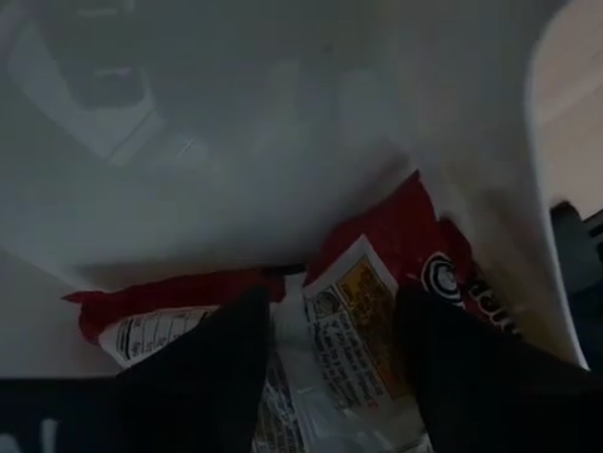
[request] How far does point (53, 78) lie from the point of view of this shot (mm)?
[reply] about 101 mm
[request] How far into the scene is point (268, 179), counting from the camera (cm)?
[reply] about 13.2 cm
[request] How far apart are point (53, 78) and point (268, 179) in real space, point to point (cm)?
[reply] about 6.4 cm
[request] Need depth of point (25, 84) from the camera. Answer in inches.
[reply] about 4.0 in
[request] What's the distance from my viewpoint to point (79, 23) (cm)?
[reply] about 9.5 cm
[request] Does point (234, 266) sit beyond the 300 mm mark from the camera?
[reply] no
